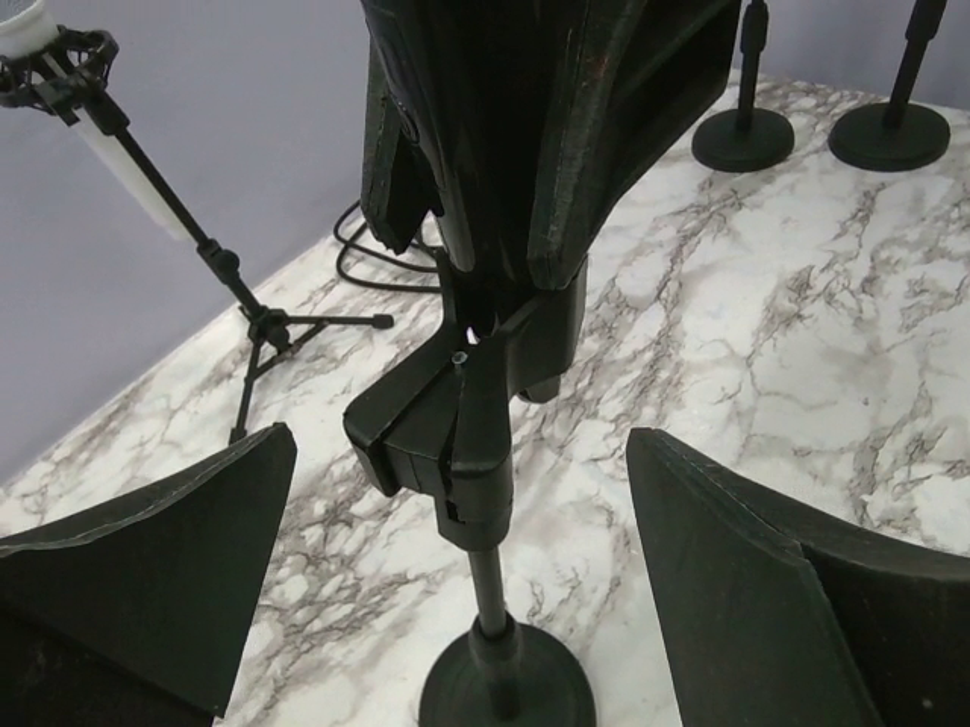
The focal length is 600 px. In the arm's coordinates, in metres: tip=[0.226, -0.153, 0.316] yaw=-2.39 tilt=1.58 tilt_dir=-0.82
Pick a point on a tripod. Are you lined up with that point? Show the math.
Tripod: at (58, 82)
Going straight down, the gripper lands at: (463, 445)
Error right in the image ~ -0.292 m
Error up in the image ~ 0.329 m
Image right, in the arm's axes = (cos(yaw), sin(yaw)) = (cos(-2.39), sin(-2.39)) = (-0.731, -0.683)
Image up, in the arm's axes = (-sin(yaw), cos(yaw)) = (0.683, -0.731)
Move = error right * image right + error up * image up = -0.292 * (-0.731, -0.683) + 0.329 * (0.683, -0.731) = (0.438, -0.041) m
Target = tip + move = (0.226, -0.153) + (0.438, -0.041) = (0.664, -0.194) m
Length of the move = sqrt(0.438**2 + (-0.041)**2) = 0.440 m
Lined up (within 0.02 m)? 0.440 >= 0.02, so no
